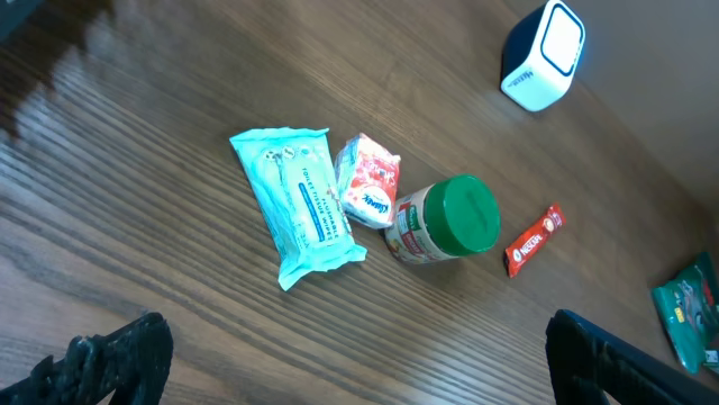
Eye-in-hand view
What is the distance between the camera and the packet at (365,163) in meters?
0.318 m.
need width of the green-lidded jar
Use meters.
0.061 m.
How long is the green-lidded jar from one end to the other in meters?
0.103 m.
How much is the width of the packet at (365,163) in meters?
0.054 m.
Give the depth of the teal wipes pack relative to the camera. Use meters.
0.285 m.
